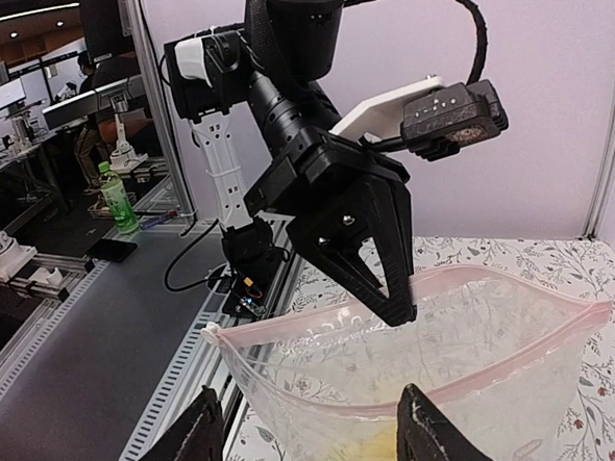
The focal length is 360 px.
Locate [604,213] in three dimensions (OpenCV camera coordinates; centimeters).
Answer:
(69.9, -3.4, 63.5)

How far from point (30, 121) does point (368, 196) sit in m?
3.819

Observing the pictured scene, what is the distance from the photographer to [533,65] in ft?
1.778

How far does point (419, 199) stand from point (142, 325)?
2.087ft

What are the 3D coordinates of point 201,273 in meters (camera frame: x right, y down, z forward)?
(-0.227, 0.092, 0.737)

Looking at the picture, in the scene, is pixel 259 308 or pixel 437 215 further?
pixel 437 215

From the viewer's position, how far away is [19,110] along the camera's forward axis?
2415 millimetres

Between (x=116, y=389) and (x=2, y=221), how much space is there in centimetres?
328.2

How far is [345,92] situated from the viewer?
0.659m

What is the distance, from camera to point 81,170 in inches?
128.28

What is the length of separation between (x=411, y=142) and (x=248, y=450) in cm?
43.1

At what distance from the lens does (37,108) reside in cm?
274.2

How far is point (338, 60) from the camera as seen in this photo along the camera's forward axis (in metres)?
0.627

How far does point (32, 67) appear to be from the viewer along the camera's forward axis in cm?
277.8

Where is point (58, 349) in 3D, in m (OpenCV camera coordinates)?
(-0.504, 0.245, 0.573)

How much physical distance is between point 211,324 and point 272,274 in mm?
159

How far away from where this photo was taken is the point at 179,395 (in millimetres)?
485

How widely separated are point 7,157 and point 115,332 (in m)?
3.000

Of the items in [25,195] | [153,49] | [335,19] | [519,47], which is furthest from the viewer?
[25,195]

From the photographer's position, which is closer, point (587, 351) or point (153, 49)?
point (587, 351)

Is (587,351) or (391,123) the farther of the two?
(587,351)

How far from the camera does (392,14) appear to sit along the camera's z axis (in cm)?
55.5

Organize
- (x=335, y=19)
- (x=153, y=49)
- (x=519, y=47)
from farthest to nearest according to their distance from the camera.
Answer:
1. (x=153, y=49)
2. (x=519, y=47)
3. (x=335, y=19)
